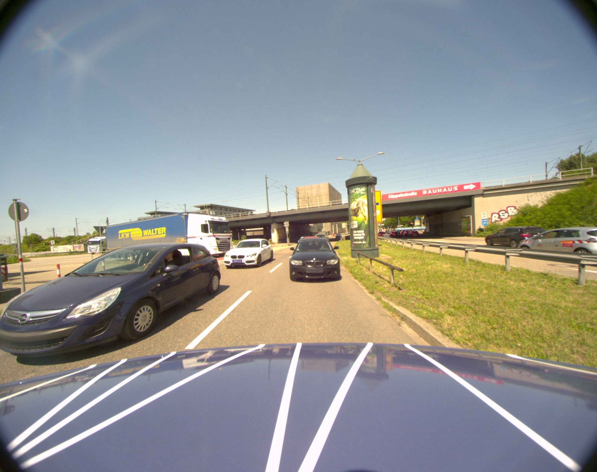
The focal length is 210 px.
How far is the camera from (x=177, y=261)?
15.9 ft

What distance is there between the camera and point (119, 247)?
2310 cm

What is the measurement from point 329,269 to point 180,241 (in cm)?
1678

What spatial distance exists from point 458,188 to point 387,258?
90.9ft

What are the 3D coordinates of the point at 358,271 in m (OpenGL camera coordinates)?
(2.30, -1.31, -8.21)

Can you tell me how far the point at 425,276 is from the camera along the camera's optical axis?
7416 mm

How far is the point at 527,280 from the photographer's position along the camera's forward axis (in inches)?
246

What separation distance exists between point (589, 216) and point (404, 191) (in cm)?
1845

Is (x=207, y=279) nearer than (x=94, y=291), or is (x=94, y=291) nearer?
(x=94, y=291)

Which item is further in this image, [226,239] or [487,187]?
[487,187]

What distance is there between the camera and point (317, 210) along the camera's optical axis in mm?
40999

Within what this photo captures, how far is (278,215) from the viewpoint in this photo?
45.3 m

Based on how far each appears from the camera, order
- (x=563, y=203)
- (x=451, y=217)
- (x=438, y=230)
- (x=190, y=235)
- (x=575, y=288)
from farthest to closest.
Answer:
1. (x=438, y=230)
2. (x=451, y=217)
3. (x=563, y=203)
4. (x=190, y=235)
5. (x=575, y=288)

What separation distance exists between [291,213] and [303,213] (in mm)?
2863

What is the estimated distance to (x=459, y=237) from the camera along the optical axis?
103 ft

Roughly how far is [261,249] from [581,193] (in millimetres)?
33610

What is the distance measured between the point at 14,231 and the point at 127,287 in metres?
6.48

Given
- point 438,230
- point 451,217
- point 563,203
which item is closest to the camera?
point 563,203

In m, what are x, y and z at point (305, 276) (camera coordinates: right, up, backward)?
(0.17, -1.14, -6.22)

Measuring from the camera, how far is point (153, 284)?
12.2ft

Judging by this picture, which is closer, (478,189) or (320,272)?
(320,272)

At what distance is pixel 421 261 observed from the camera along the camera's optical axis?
1013cm

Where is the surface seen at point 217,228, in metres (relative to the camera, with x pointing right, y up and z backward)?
(-7.62, 0.93, -19.44)
